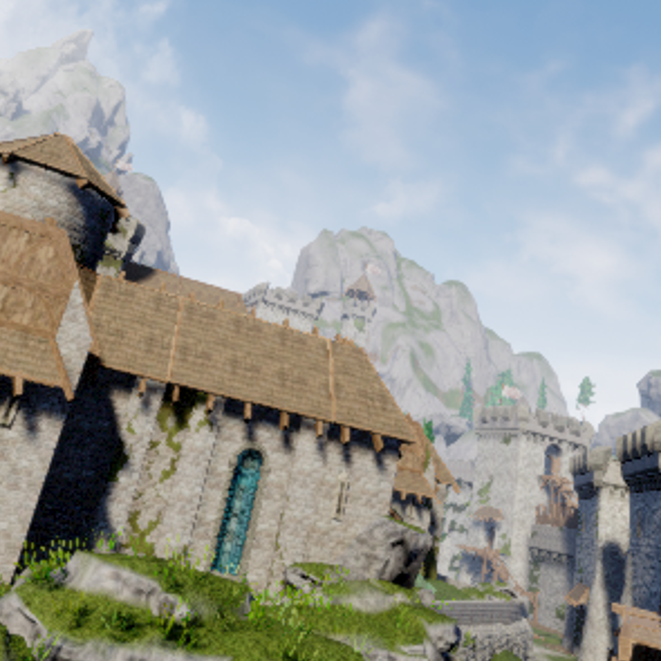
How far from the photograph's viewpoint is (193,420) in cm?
2481

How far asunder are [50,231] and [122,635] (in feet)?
36.6

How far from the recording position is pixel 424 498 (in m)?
48.1

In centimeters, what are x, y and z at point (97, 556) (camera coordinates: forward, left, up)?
(1674, 495, -460)

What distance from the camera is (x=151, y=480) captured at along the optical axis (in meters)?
24.3

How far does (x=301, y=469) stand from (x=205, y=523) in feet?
11.7

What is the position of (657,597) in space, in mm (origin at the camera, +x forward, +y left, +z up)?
(48824, -20722, -16167)

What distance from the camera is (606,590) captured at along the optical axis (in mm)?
65308

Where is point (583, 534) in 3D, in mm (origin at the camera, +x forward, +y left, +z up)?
(72646, -24201, -18511)

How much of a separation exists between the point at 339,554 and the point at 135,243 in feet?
153

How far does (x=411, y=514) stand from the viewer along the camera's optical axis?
47.6 meters

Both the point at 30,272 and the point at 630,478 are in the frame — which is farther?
the point at 630,478

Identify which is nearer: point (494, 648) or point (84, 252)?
point (84, 252)

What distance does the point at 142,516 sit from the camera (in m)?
24.1

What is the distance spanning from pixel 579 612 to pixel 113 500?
59505 mm

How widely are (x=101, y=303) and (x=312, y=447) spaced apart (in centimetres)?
879

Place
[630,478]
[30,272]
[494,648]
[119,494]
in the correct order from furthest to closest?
[630,478]
[494,648]
[119,494]
[30,272]

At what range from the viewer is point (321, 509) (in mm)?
26371

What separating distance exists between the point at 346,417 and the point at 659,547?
32.2 m

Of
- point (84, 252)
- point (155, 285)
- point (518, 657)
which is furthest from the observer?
point (155, 285)

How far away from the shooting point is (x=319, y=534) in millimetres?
26257

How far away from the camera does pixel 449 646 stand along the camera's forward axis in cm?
2273

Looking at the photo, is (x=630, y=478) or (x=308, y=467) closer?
(x=308, y=467)
